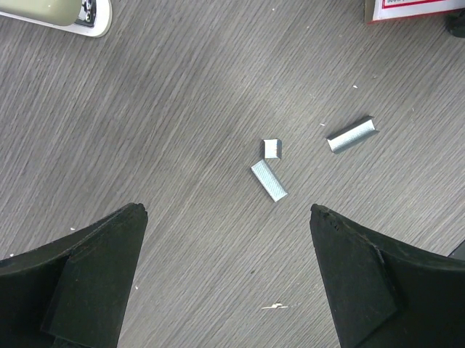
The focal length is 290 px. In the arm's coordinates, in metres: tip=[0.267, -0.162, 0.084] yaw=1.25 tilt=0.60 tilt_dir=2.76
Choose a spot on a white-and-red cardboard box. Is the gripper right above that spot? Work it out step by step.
White-and-red cardboard box: pixel (378, 10)
Where the gripper would land: (223, 174)
Error right in the image ≈ 0.099 m
Error up in the image ≈ 0.111 m
Image right, in the arm's axes = (cos(yaw), sin(yaw)) = (cos(1.25), sin(1.25)) = (0.315, 0.949)
Image up, in the arm's axes = (-sin(yaw), cos(yaw)) = (-0.949, 0.315)
Move = error right × image right + error up × image up = 0.099 × (0.315, 0.949) + 0.111 × (-0.949, 0.315) = (-0.074, 0.129) m
Target = tip + move = (0.267, -0.162) + (-0.074, 0.129) = (0.193, -0.033) m
Length of the move = √((-0.074)² + 0.129²) = 0.149 m
Lined up (within 0.02 m)? 0.149 ≥ 0.02, so no
